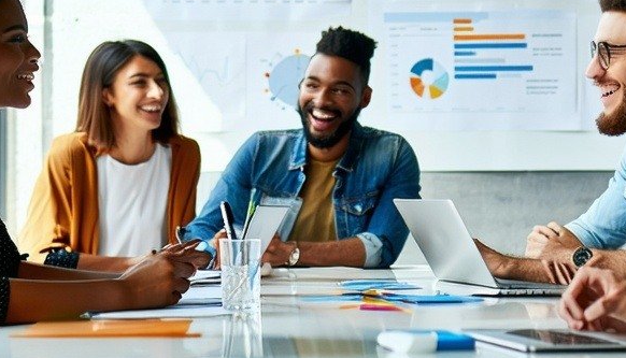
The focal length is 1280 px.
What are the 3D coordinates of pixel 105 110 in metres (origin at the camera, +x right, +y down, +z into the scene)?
(-0.70, -0.23, 4.35)

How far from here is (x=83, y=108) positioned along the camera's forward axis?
434cm

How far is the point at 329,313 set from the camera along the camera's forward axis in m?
2.29

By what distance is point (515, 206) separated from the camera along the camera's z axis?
5.26 m

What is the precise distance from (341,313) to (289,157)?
197 centimetres

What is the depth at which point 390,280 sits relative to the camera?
3067 mm

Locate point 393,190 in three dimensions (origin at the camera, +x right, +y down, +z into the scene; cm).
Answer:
(26, 4, 410)

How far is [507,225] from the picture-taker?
5.27 meters

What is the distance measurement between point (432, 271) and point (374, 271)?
0.19 meters

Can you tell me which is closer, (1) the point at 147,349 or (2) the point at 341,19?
(1) the point at 147,349

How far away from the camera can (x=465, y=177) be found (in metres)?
5.24

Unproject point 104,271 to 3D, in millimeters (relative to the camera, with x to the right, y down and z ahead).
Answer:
(-519, 230, 3218)

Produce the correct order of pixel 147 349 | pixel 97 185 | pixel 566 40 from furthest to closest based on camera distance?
pixel 566 40, pixel 97 185, pixel 147 349

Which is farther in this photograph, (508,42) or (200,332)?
(508,42)

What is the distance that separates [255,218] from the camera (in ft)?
8.81

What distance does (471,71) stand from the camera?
17.0 ft

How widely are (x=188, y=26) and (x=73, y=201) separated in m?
1.32

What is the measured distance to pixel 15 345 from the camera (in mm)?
1856

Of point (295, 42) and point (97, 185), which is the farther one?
point (295, 42)

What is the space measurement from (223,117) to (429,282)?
2.32 metres

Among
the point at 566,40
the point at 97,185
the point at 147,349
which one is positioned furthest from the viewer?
the point at 566,40

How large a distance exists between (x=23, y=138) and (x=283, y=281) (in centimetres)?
258

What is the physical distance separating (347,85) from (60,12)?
5.05 ft
